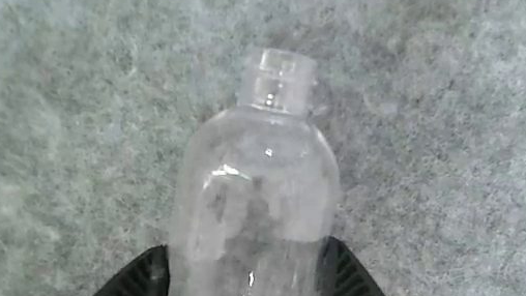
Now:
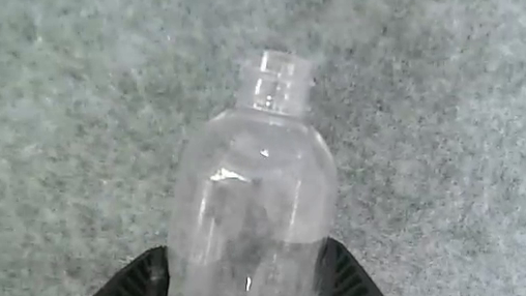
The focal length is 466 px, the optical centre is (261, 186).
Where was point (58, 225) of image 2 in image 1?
[128, 244]
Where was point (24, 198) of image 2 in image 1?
[100, 217]
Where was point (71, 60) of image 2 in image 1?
[158, 93]
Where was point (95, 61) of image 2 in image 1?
[179, 95]
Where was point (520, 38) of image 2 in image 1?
out of view
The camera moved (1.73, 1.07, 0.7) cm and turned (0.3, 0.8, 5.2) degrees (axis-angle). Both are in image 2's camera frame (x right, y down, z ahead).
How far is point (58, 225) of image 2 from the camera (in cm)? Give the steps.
Same point in image 1: (128, 244)
Lens distortion: small
Corrected for the turn = (128, 244) rotated by (-0.3, -0.8, -5.2) degrees = (127, 259)
Disparity in x = 127 - 58 = 69 px
Pixels from centre = 127 - 261 = -134 px
Depth = (focal length * move right - pixels from centre * move ahead) / disparity = (466 * 1.73 - (-134) * 0.7) / 69 = (806.18 - (-93.8)) / 69 = 899.98 / 69 = 13.0 cm
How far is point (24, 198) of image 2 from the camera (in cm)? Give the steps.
Same point in image 1: (100, 217)
Lens distortion: small
Corrected for the turn = (100, 217) rotated by (-0.3, -0.8, -5.2) degrees = (96, 234)
Disparity in x = 96 - 24 = 72 px
Pixels from centre = 96 - 261 = -165 px
Depth = (focal length * move right - pixels from centre * move ahead) / disparity = (466 * 1.73 - (-165) * 0.7) / 72 = (806.18 - (-115.5)) / 72 = 921.68 / 72 = 12.8 cm
